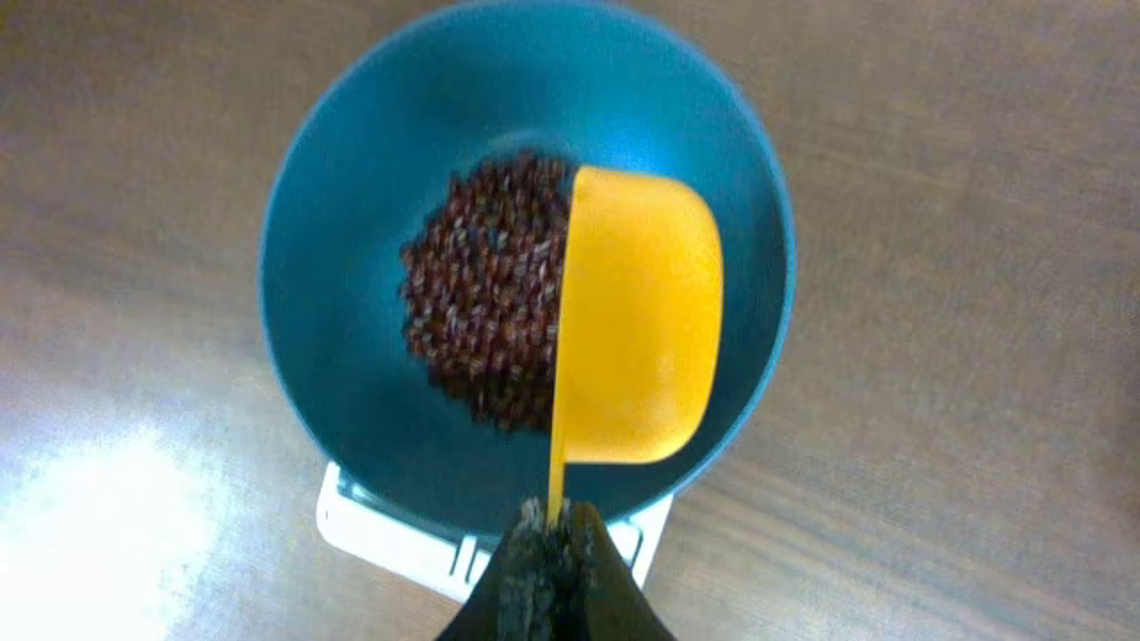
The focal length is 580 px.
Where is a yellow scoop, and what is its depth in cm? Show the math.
Pixel: (636, 321)
Endpoints: (628, 464), (652, 177)
Size in pixels = √((652 − 628)² + (464 − 177)²) = 288 px
Physical size ≈ 5.3 cm
Depth = focal length × physical size / size in pixels = 580 × 5.3 / 288 = 10.7 cm
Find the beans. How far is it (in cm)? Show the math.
Pixel: (474, 312)
Endpoints: (468, 408), (494, 157)
Size in pixels = √((494 − 468)² + (408 − 157)²) = 252 px
Physical size ≈ 10.4 cm
Depth = focal length × physical size / size in pixels = 580 × 10.4 / 252 = 23.9 cm
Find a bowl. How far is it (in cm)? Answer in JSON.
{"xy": [339, 267], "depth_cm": 21.9}
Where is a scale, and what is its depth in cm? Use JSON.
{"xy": [385, 533], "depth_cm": 26.6}
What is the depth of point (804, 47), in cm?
27.0
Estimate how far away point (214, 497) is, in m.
0.298
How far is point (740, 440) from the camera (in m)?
0.259
